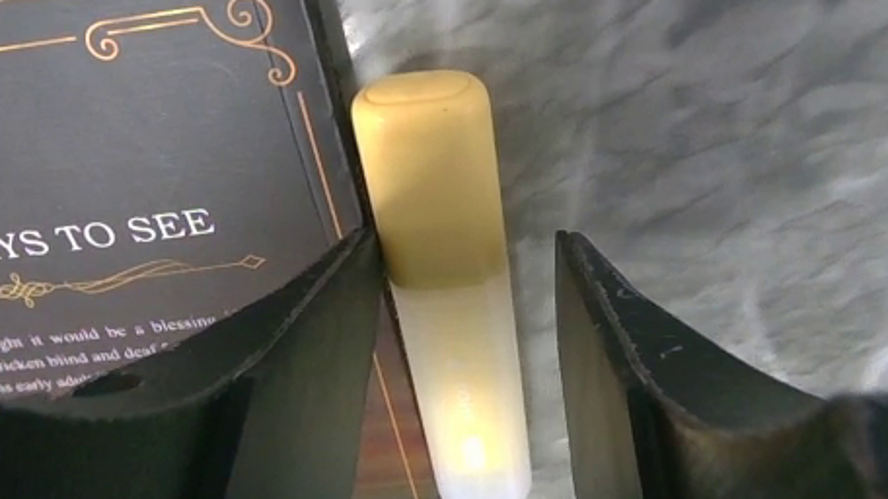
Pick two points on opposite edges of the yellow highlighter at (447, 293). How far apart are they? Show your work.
Actual span ≈ 2.3 cm
Opposite edges: (394, 300), (508, 286)
Span in pixels = sqrt((508 - 394)^2 + (300 - 286)^2) = 115 px
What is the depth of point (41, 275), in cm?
15.6
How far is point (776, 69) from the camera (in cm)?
14.1
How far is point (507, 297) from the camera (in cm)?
15.4
